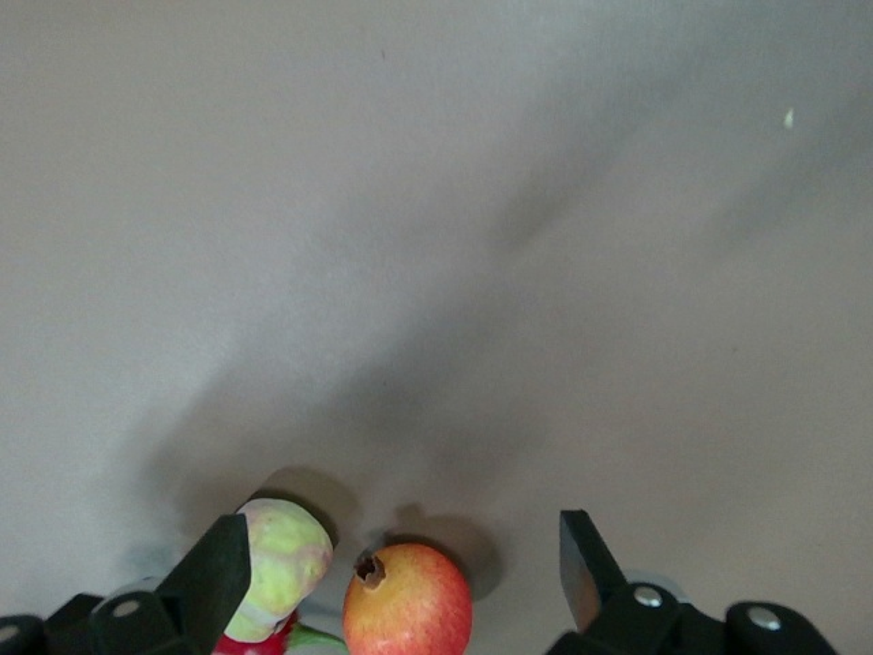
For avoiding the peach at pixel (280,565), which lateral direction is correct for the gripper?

Right

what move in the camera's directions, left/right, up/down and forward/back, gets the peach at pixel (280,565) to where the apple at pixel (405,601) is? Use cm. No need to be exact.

7 centimeters right; 2 centimeters down; 0 centimeters back

